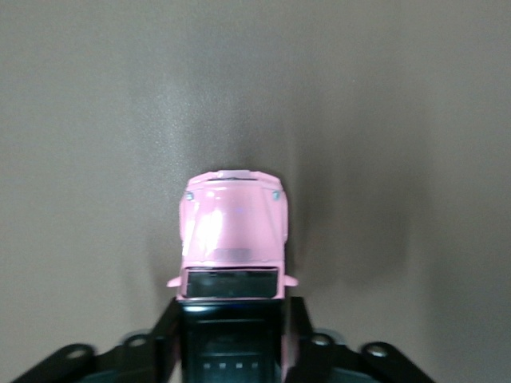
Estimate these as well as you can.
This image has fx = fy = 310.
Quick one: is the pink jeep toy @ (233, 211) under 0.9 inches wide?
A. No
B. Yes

A

